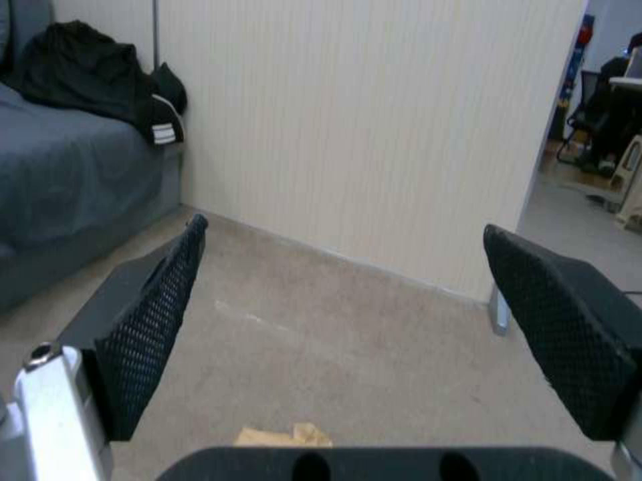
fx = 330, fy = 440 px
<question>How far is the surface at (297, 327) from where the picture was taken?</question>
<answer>0.887 m</answer>
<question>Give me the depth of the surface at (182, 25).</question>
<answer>1.140 m</answer>
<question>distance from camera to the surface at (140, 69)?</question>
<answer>1.177 m</answer>
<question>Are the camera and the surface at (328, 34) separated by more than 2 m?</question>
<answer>no</answer>
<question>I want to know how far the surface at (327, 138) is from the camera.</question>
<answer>1.134 m</answer>
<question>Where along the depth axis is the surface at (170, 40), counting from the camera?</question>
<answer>1.164 m</answer>
